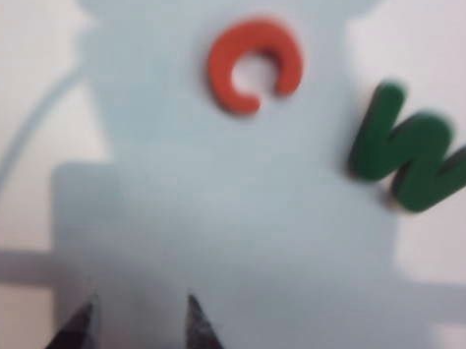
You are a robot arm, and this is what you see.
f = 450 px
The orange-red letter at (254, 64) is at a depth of 4.5 inches.
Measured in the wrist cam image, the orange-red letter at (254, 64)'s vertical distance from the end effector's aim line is 1.4 inches up.
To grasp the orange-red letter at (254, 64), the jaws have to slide right.
